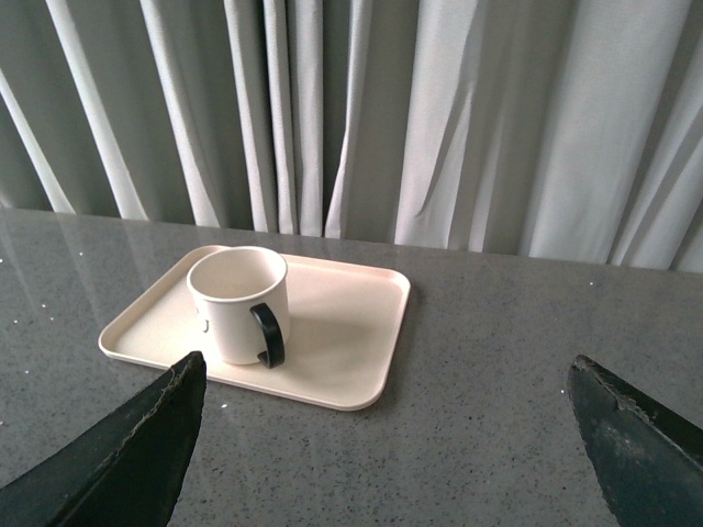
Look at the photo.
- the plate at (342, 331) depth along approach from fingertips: 303 millimetres
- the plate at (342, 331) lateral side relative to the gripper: Left
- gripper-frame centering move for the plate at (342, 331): 20 millimetres to the left, then 228 millimetres down
